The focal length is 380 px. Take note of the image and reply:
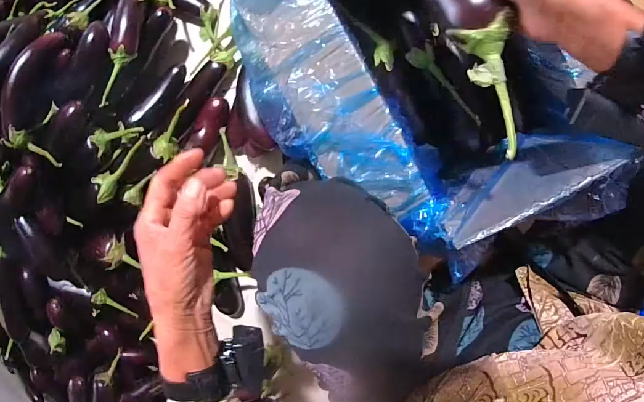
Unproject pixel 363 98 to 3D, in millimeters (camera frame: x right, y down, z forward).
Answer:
(36, -90, 324)

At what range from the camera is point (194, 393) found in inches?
11.32

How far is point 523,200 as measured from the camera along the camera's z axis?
0.822 ft

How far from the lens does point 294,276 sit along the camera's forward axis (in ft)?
0.67

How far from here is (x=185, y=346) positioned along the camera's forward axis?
0.29 metres

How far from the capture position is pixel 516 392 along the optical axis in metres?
0.24

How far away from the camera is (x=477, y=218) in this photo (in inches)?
10.63

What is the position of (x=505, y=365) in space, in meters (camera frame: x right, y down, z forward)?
(0.157, 0.142, 0.277)

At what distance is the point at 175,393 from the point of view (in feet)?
0.94

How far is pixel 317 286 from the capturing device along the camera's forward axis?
20.3 centimetres

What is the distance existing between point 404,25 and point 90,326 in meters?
0.85

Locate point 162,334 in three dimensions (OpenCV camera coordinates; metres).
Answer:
(-0.138, 0.111, 0.287)

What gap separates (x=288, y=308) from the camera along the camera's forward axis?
205mm
